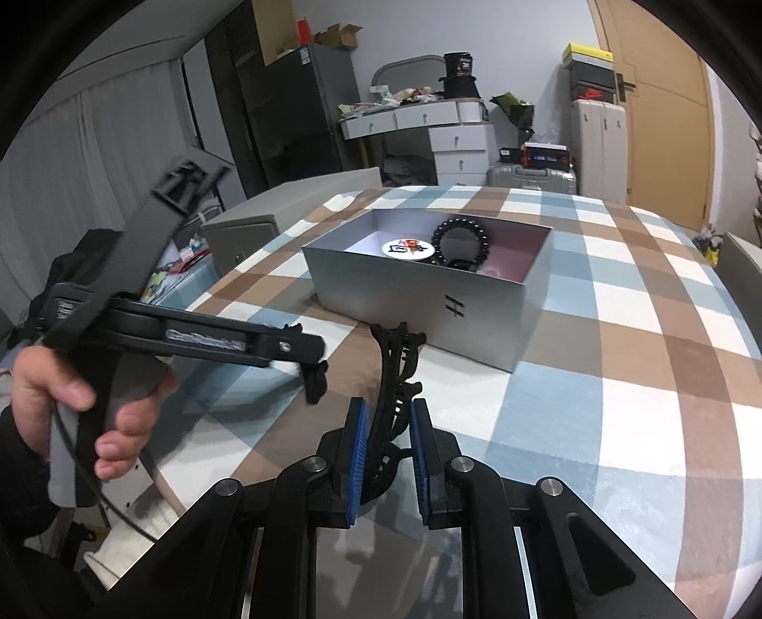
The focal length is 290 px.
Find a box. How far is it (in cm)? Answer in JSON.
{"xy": [482, 316], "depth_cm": 16.3}
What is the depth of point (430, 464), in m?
0.079
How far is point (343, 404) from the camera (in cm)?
17.9
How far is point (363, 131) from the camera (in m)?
1.601
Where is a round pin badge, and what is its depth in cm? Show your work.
Pixel: (414, 250)
Edge pixels: (382, 247), (434, 251)
Size in pixels = sqrt((434 - 382)**2 + (251 - 247)**2) = 52 px
Real size ~ 4.1 cm
Distance = focal length * real size / size in pixels = 290 * 4.1 / 52 = 22.9 cm
